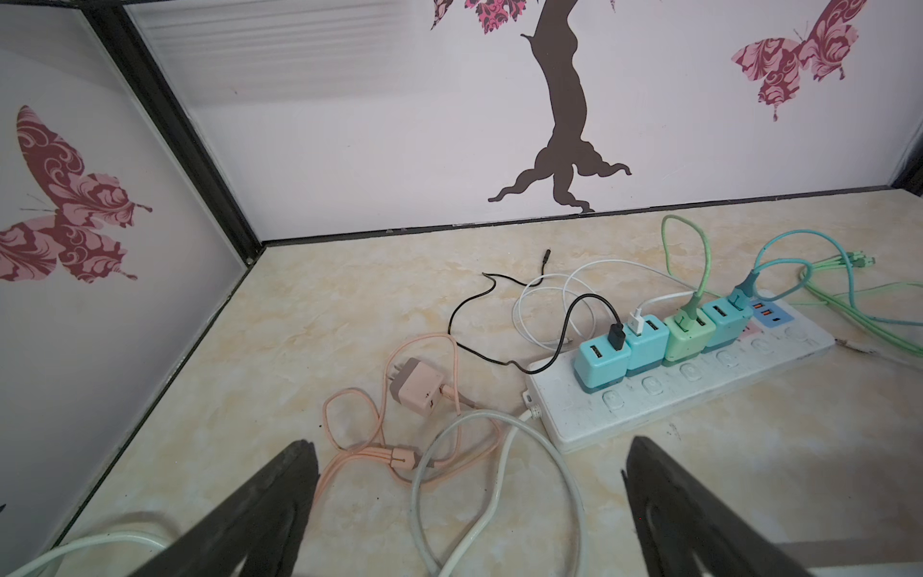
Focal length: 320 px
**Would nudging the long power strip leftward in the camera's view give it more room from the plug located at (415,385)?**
No

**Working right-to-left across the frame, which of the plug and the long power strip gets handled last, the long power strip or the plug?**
The plug

